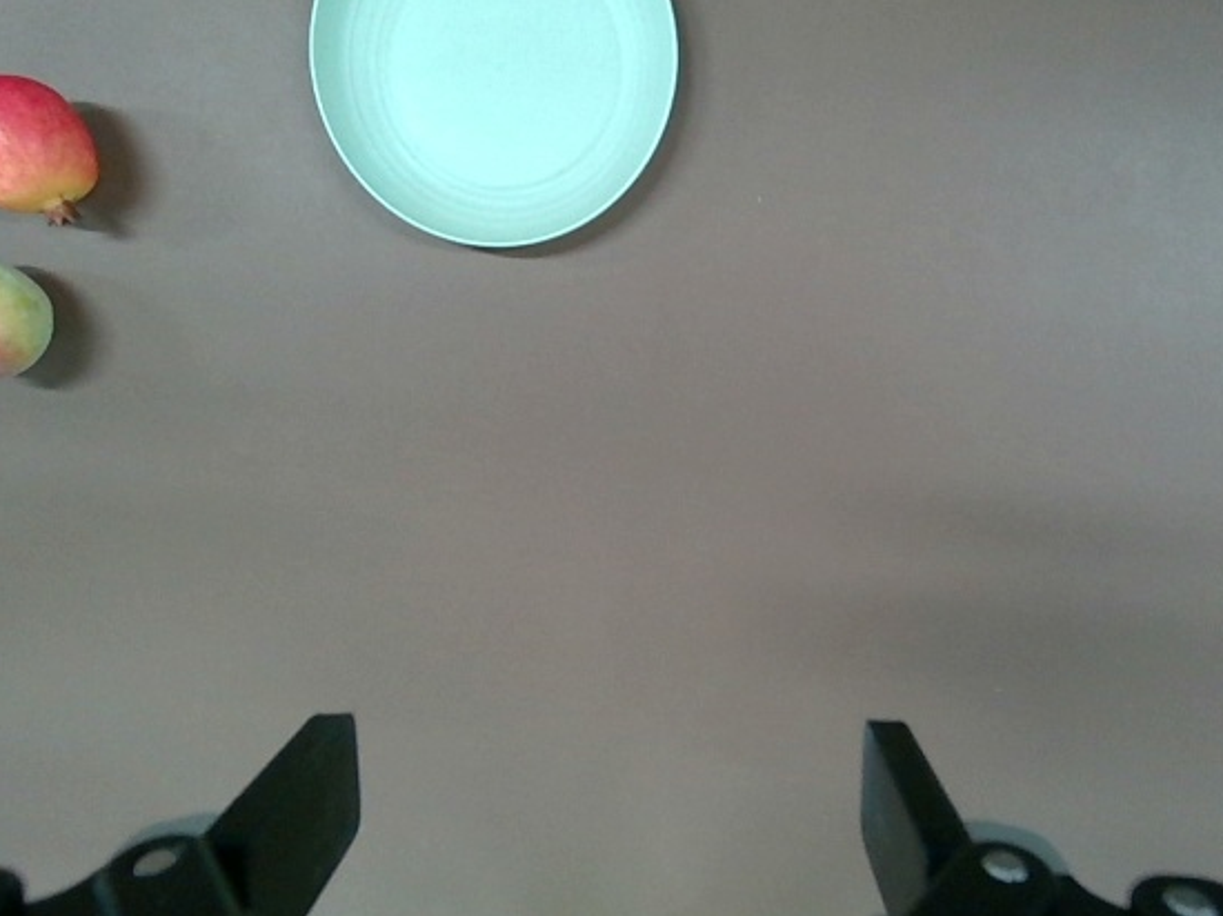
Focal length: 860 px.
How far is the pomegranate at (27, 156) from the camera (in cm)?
51.3
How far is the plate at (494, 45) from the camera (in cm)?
53.5
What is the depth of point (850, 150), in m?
0.55
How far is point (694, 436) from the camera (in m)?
0.59
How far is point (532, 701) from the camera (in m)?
0.62
